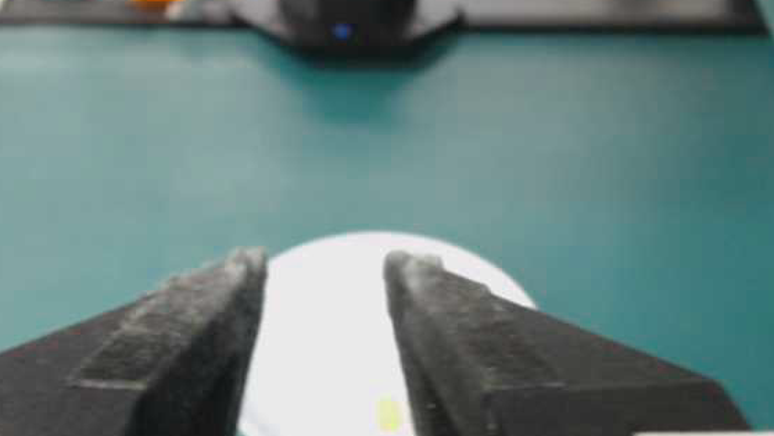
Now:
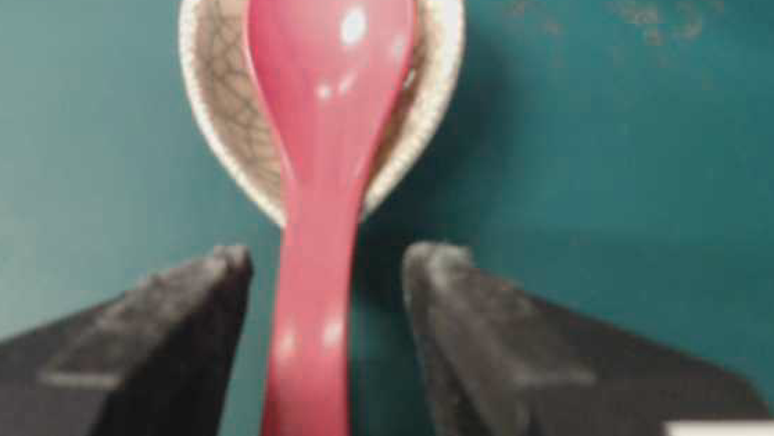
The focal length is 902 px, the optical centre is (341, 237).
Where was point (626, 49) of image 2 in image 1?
out of view
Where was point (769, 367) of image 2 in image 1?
out of view
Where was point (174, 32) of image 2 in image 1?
out of view
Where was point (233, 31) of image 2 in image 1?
out of view
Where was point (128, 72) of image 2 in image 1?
out of view
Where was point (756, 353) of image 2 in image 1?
out of view
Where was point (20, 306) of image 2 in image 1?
out of view
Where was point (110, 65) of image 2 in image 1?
out of view
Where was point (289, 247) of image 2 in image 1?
out of view
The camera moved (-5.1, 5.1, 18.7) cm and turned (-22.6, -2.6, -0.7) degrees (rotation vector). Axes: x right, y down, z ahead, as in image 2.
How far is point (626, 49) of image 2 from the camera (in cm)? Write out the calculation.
Match in image 1: out of view, so can't triangulate
Depth: about 22.7 cm
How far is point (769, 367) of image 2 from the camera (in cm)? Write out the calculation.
Match in image 1: out of view, so can't triangulate
Depth: about 18.8 cm
